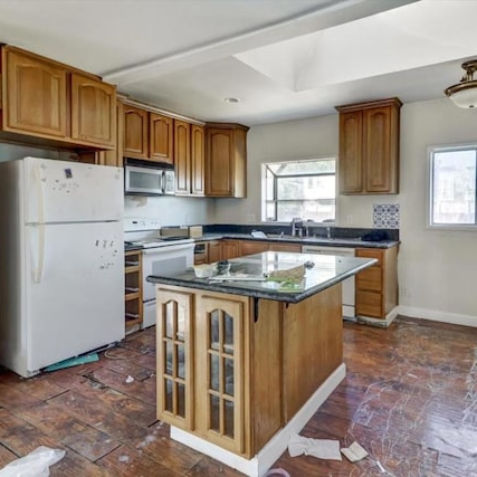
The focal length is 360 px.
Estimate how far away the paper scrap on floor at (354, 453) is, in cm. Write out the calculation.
Edge pixels: (340, 449), (368, 454)
True span: about 14.5 cm
Span in pixels = sqrt((368 - 340)^2 + (454 - 449)^2) = 28 px
Depth = focal length * true span / span in pixels = 360 * 14.5 / 28 = 186.4 cm
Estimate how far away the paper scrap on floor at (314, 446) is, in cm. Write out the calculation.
Edge pixels: (287, 445), (340, 449)
True span: about 28.2 cm
Span in pixels = sqrt((340 - 287)^2 + (449 - 445)^2) = 53 px
Depth = focal length * true span / span in pixels = 360 * 28.2 / 53 = 191.5 cm
